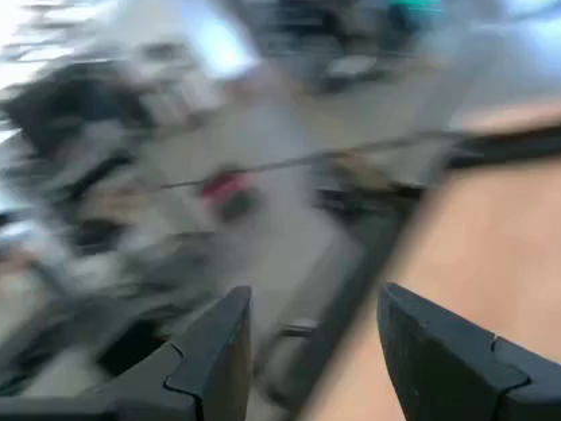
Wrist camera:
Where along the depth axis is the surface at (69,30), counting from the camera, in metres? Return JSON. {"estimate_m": 3.43}
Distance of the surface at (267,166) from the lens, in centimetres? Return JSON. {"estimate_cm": 399}
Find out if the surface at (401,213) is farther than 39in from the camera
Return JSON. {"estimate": false}
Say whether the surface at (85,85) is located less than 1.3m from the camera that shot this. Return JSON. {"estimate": false}
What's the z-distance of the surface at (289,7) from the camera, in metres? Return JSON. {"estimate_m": 4.21}
